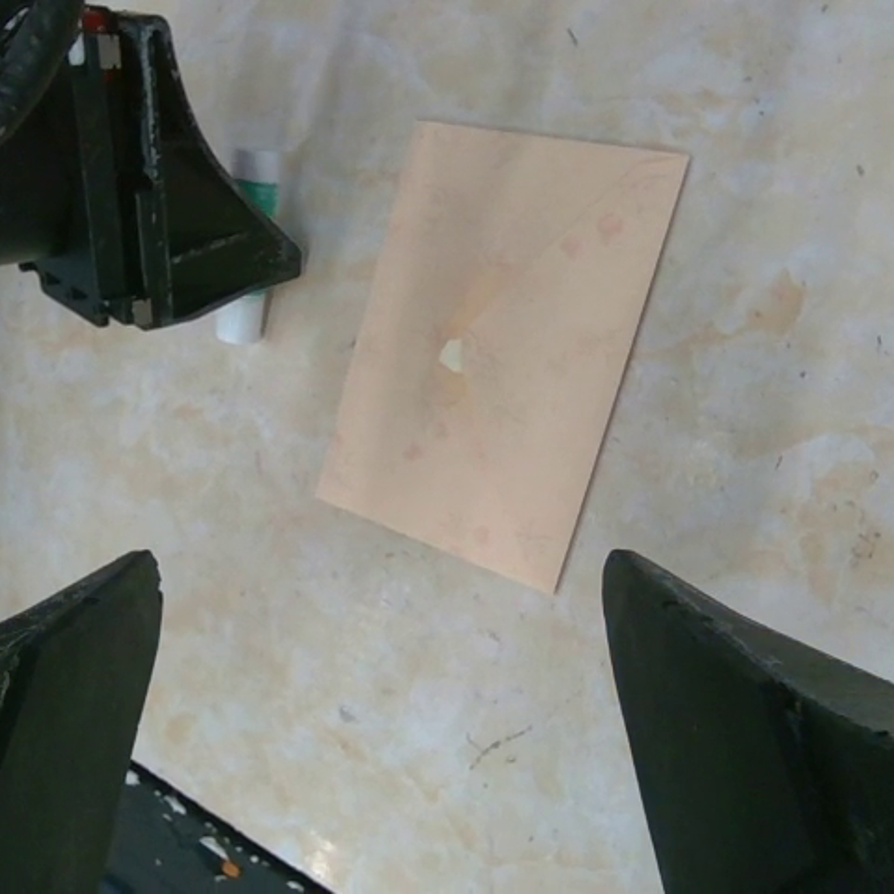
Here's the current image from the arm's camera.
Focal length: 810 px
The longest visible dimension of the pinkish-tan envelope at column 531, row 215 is 16.1 centimeters.
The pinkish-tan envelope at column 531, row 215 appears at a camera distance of 30.2 centimeters.
